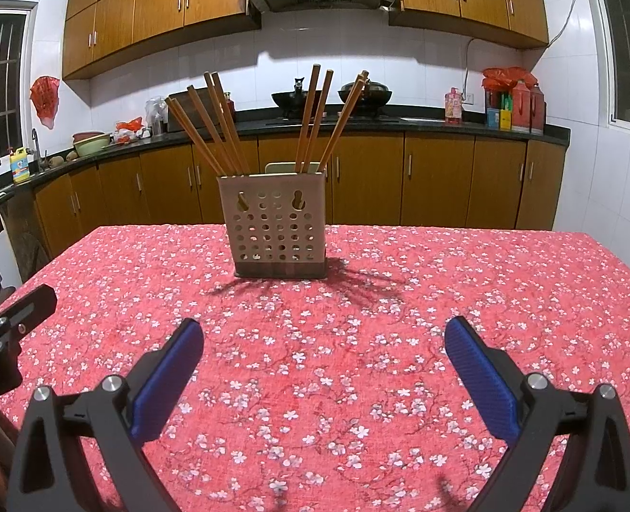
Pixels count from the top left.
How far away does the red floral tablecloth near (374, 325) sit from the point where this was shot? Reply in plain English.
It's about 30.8 cm away.
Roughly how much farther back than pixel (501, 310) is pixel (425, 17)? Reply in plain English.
Something like 97.1 cm.
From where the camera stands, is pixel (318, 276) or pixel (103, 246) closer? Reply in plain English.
The nearer one is pixel (318, 276).
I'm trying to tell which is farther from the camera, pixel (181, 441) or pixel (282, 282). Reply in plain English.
Pixel (282, 282) is the farther one.
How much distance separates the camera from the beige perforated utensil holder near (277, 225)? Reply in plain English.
36.6 cm, roughly.
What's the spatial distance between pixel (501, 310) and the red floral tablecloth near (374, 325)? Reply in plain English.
About 16.6 cm, straight-line.
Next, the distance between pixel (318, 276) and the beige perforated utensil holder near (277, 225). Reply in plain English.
Looks like 9.1 cm.
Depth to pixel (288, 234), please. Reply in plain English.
It's 37.0 cm away.
